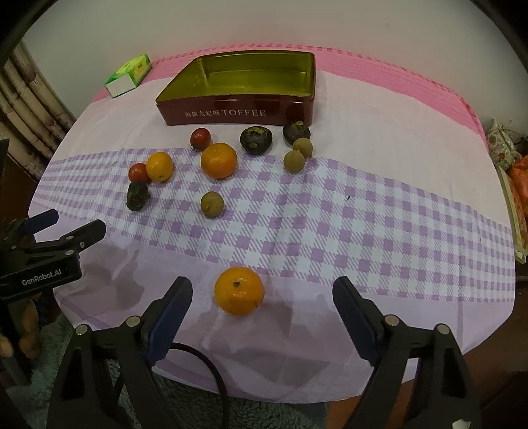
- the orange near 239,288 how wide
(Unit: cm) Round it.
= 4
- Now determine: the small green cardboard box or the orange near 239,288, which is farther from the camera?
= small green cardboard box
